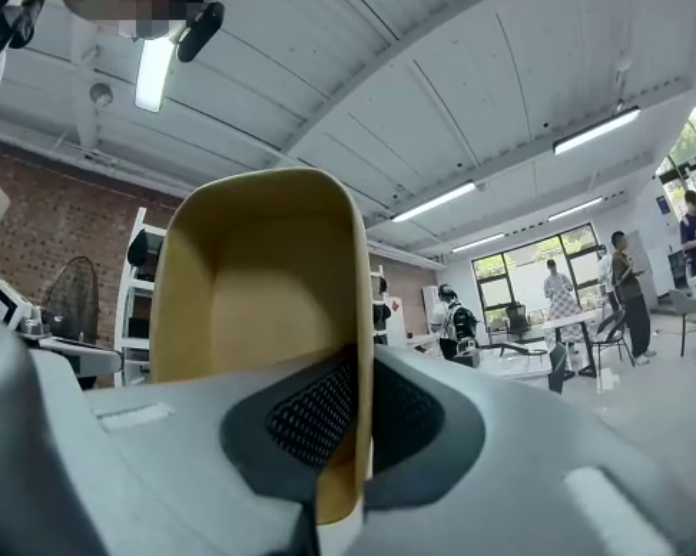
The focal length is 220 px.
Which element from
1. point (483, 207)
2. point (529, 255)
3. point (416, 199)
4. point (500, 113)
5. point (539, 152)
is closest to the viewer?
point (500, 113)

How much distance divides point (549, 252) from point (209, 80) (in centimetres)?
673.1

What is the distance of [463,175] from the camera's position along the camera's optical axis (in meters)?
2.426

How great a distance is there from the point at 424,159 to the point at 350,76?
135.1 centimetres

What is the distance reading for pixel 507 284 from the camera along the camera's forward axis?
4625 millimetres

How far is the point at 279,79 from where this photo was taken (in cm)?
121.0

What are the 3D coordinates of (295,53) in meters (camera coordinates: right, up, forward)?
(-0.409, 1.534, 1.017)

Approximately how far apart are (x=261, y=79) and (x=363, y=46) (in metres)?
0.813

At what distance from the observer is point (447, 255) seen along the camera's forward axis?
5300mm

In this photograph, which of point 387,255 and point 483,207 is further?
point 387,255

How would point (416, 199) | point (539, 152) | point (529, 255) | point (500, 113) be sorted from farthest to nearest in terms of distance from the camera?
point (529, 255), point (416, 199), point (539, 152), point (500, 113)

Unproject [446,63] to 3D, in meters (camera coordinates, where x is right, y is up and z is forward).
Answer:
(0.740, 1.620, 1.067)

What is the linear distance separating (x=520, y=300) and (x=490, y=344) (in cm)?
134.3

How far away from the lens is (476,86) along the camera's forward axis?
122.4cm

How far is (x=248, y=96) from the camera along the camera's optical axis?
132.2cm

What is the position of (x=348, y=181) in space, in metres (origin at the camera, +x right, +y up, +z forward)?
(-0.003, 1.230, 2.583)

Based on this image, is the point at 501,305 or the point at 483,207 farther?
the point at 501,305

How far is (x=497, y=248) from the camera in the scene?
4.770 meters

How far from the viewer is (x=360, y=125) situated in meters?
1.723

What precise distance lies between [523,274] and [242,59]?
6397 mm

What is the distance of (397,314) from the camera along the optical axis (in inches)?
133.79

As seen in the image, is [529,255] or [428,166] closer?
[428,166]

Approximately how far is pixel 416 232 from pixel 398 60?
366.3 cm
